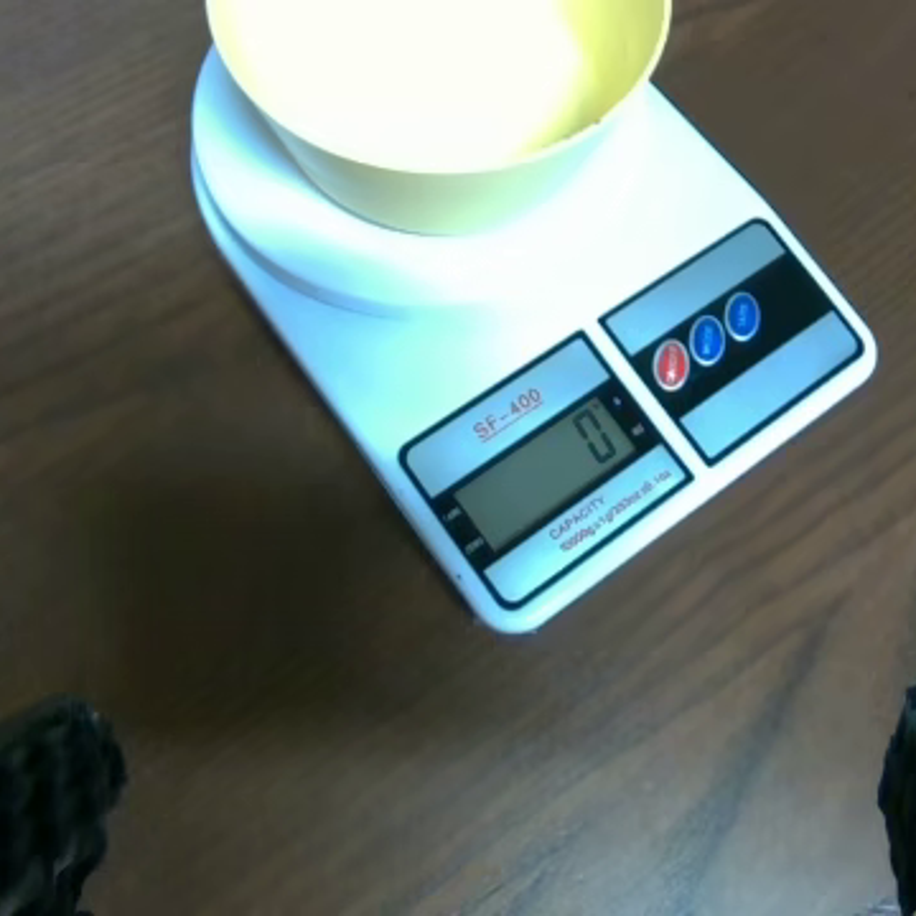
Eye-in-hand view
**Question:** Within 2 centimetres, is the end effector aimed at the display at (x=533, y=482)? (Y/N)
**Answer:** N

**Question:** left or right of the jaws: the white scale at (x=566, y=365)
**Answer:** Right

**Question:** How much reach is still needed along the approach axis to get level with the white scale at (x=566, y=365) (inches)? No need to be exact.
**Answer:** 6 inches

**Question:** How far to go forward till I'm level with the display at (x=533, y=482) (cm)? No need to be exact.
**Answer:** 14 centimetres

